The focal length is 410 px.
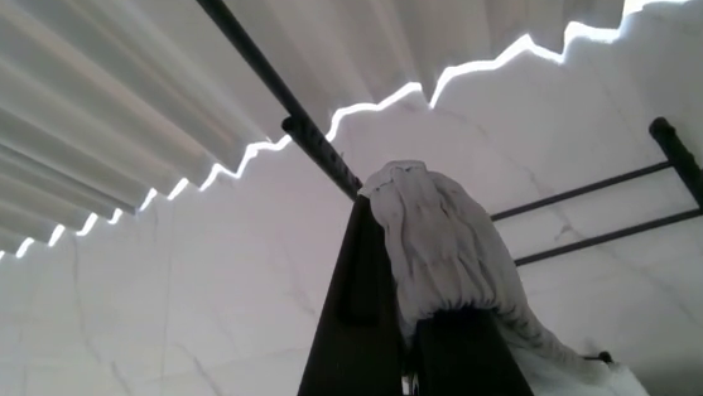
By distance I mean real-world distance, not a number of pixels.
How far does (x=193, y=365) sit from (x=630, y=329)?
4.204 ft

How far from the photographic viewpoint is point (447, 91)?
1.416m

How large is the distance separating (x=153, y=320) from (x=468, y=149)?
1275 millimetres

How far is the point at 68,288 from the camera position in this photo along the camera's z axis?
1.736 meters

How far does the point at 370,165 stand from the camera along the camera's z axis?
54.94 inches

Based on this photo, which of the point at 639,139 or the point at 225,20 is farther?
the point at 639,139

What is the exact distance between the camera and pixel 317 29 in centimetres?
120.7

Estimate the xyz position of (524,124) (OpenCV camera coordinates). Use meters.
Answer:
(0.535, -0.227, 1.260)

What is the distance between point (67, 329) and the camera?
5.374 feet

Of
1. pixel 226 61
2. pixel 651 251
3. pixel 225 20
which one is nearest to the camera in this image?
pixel 225 20

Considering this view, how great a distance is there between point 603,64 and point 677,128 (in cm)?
28.6

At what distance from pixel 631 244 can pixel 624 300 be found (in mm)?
147

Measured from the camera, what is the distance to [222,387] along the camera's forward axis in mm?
1277

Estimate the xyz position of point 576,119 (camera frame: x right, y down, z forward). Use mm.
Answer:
(665, -233, 1203)

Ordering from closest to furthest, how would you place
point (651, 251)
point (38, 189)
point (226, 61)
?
point (651, 251), point (226, 61), point (38, 189)

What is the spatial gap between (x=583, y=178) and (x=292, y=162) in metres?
0.967

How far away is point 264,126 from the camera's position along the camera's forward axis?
151.1 cm

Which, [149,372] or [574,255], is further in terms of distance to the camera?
[149,372]

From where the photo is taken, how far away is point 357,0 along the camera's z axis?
3.737 ft

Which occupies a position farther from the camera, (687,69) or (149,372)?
(149,372)

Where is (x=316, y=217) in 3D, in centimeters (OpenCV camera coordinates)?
(-11.9, 6.8, 140.9)

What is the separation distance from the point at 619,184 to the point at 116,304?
177.8 cm

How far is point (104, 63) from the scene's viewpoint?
46.28 inches
